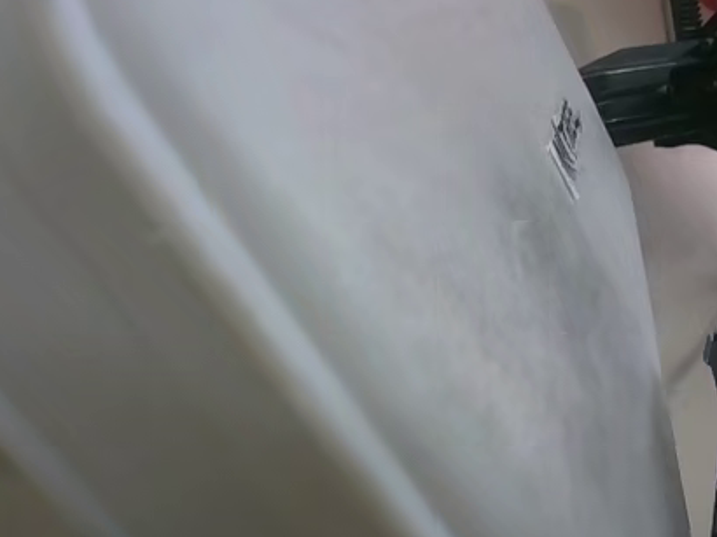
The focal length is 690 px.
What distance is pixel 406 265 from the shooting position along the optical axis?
6.3 cm

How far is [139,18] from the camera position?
6.0 centimetres

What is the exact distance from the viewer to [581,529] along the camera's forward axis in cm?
6.3

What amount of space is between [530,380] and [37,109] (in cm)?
4.9

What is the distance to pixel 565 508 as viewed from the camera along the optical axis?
63 mm

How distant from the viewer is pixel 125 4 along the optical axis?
0.196 feet

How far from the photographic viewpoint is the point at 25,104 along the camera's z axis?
2.23 inches

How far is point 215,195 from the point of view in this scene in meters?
0.058

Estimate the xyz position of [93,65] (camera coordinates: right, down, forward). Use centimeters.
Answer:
(-2.0, -1.6, 5.6)

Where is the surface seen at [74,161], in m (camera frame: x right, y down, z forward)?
(-0.022, -0.008, 0.056)

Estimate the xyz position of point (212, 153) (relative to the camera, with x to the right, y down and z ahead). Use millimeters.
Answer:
(-12, -9, 59)

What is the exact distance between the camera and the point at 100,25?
5.8 cm

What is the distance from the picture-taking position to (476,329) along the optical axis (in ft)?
0.213
